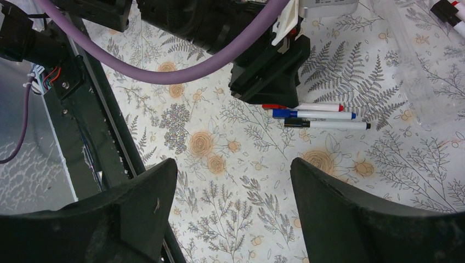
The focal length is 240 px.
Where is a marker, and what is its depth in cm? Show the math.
Pixel: (293, 123)
Edges: (284, 122), (370, 125)
Size in the image = √((370 − 284)² + (125 − 122)²) = 86 px
Physical size ≈ 10.3 cm
Depth = focal length × physical size ÷ size in the image = 240 × 10.3 ÷ 86 = 28.7 cm
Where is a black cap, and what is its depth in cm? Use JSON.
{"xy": [441, 12], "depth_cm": 27.2}
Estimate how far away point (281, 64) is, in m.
0.223
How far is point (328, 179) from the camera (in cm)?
10.4
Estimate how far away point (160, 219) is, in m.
0.116
